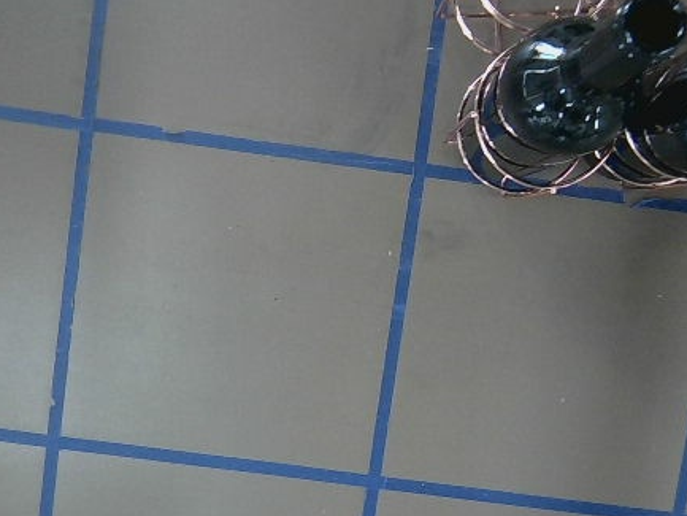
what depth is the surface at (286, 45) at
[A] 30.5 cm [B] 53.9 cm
[B] 53.9 cm

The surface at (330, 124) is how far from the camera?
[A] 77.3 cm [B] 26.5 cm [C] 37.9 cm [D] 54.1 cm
[D] 54.1 cm

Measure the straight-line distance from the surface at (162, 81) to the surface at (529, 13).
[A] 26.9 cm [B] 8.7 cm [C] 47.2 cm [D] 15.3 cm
[A] 26.9 cm

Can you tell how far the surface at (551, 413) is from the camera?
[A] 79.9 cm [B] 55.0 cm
[B] 55.0 cm

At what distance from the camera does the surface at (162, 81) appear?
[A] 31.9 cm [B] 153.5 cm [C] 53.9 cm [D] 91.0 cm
[C] 53.9 cm

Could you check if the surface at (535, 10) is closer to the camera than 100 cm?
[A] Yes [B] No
[A] Yes

